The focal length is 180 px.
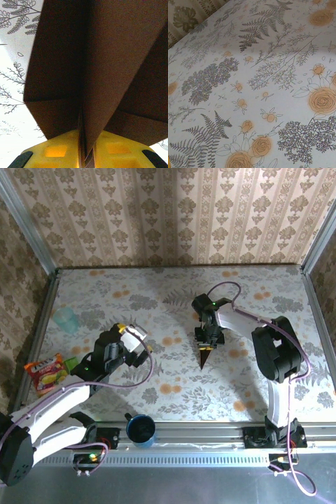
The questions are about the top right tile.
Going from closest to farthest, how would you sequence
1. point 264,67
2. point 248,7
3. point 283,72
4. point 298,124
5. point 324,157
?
point 324,157, point 298,124, point 283,72, point 264,67, point 248,7

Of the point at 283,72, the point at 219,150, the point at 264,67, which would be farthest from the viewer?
the point at 264,67

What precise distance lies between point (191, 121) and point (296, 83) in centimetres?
19.3

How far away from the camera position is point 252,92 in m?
0.308

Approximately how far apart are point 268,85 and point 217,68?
12.7 centimetres

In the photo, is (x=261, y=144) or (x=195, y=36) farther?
(x=195, y=36)

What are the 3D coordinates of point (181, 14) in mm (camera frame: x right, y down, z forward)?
(-187, -183, 498)

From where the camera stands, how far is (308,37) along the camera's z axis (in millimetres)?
326

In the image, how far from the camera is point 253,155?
24.7 cm

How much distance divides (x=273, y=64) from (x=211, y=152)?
17.6 cm

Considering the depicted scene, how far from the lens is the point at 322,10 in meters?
0.349

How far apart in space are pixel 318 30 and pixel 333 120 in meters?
0.170

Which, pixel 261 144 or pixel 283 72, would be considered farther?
pixel 283 72

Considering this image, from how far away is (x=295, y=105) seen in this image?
26.3cm

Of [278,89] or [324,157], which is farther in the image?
[278,89]

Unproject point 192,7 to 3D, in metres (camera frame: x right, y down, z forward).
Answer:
(-0.158, -0.205, 0.503)

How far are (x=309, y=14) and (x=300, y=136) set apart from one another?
0.242m

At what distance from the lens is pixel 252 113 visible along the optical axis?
0.285 metres

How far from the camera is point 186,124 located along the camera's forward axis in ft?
1.070

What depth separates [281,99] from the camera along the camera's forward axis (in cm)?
27.8

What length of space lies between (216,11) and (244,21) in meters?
0.122

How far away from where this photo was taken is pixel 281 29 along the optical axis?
366mm

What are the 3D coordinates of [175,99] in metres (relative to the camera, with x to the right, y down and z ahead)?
(-0.155, 0.032, 0.375)
